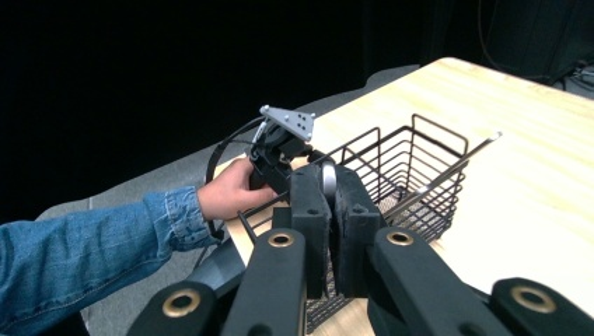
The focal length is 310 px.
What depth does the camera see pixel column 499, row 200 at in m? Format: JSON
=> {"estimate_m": 0.38}
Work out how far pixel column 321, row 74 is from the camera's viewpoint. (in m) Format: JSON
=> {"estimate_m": 1.44}
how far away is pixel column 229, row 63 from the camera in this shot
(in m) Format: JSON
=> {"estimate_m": 1.23}
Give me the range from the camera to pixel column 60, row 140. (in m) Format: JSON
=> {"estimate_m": 1.13}
